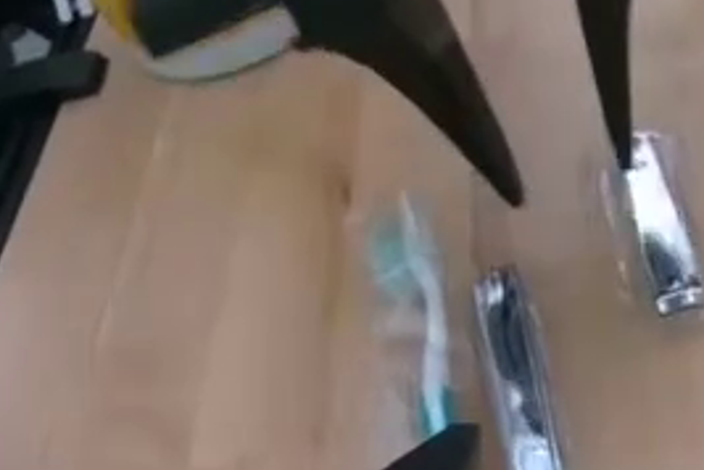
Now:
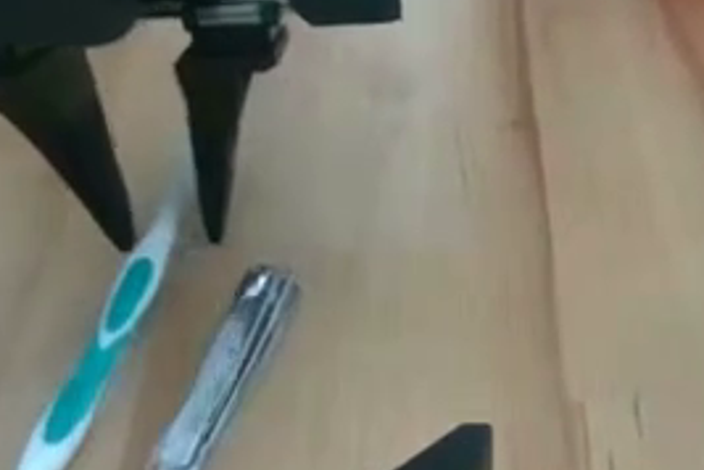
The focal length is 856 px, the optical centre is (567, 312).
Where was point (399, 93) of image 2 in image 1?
[674, 45]
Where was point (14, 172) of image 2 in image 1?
[282, 191]
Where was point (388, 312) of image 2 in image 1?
out of view
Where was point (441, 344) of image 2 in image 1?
out of view
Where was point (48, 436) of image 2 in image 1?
out of view
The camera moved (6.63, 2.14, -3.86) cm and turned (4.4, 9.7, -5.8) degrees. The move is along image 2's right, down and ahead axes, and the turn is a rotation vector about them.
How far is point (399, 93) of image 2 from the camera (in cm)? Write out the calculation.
Same point in image 1: (674, 45)
Lens distortion: small
With the camera's turn undone = (674, 45) rotated by (-4.4, -9.7, 5.8) degrees = (550, 122)
Shift in x = 550 − 399 = 151 px
Pixels from centre = 550 − 567 = -17 px
Depth = (focal length × move right − pixels from centre × move ahead) ÷ shift = (856 × 6.63 − (-17) × (-3.86)) ÷ 151 = (5675.28 − 65.62) ÷ 151 = 5609.66 ÷ 151 = 37.2 cm
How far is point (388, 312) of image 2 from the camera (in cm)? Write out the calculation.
Same point in image 1: out of view, so can't triangulate
Estimated depth ≈ 29.2 cm
